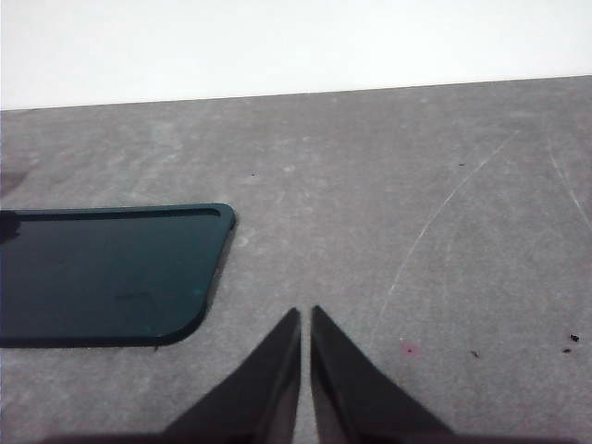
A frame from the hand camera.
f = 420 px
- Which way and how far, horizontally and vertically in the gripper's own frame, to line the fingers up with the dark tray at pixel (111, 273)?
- Left: 15.1 centimetres and down: 8.5 centimetres.
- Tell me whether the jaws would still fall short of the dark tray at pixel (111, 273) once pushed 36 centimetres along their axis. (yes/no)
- No.
